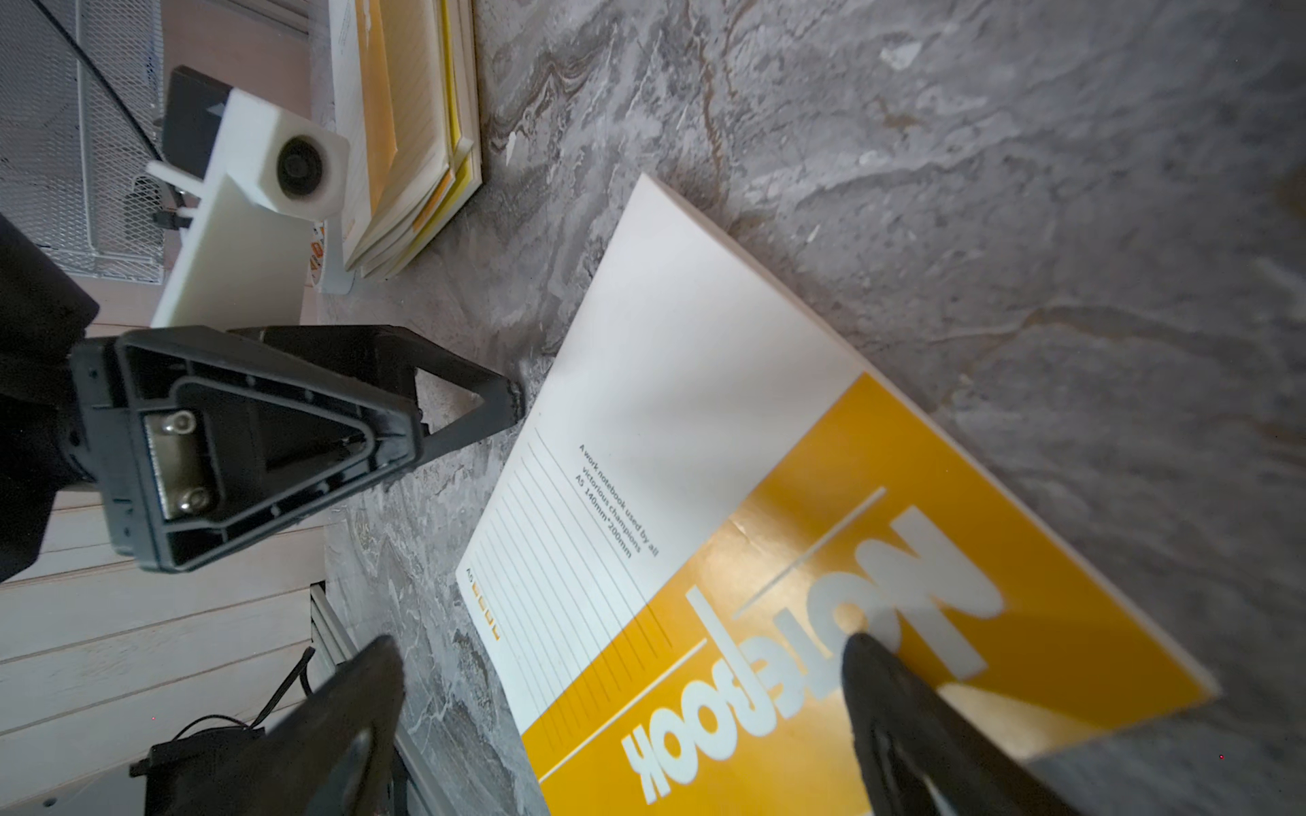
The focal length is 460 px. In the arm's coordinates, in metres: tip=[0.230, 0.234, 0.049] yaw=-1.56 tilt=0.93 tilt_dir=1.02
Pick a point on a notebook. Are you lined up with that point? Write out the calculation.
Notebook: at (732, 508)
Going straight down, the gripper lands at: (739, 607)
Error right in the picture ≈ -0.003 m
Error up in the picture ≈ 0.024 m
Picture right, in the arm's axes = (cos(yaw), sin(yaw)) = (cos(-1.56), sin(-1.56)) = (0.011, -1.000)
Picture up, in the arm's axes = (-sin(yaw), cos(yaw)) = (1.000, 0.011)
Move = error right · picture right + error up · picture up = -0.003 · (0.011, -1.000) + 0.024 · (1.000, 0.011) = (0.024, 0.003) m
Goal = tip + move = (0.230, 0.234) + (0.024, 0.003) = (0.254, 0.237) m
Length of the move = √(0.024² + 0.003²) = 0.024 m
Lined up (within 0.02 m)? 0.024 ≥ 0.02, so no
